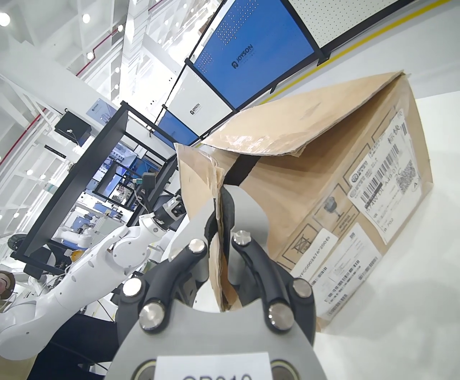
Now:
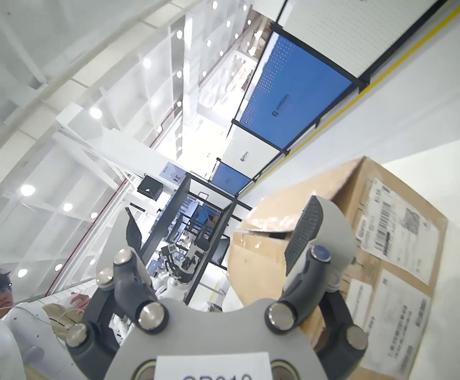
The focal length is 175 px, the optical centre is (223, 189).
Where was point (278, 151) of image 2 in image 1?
[231, 110]
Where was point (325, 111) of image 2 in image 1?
[282, 77]
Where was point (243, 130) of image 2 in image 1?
[197, 76]
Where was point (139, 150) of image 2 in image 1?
[61, 77]
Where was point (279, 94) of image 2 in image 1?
[243, 44]
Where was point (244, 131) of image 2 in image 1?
[197, 78]
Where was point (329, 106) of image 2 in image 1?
[288, 72]
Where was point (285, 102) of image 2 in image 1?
[247, 55]
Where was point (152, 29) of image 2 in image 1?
out of view
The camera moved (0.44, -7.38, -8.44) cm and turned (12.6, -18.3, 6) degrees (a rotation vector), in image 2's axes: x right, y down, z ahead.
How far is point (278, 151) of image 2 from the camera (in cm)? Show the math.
In image 1: (231, 110)
Lens distortion: small
Without the rotation = (231, 110) rotated by (-12.6, 18.3, -6) degrees = (281, 146)
Parallax in y = 146 - 151 = -5 px, too small to triangulate
Depth ≈ 305.6 cm
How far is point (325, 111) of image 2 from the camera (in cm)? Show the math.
In image 1: (282, 77)
Lens distortion: too large to triangulate
Depth ≈ 226.5 cm
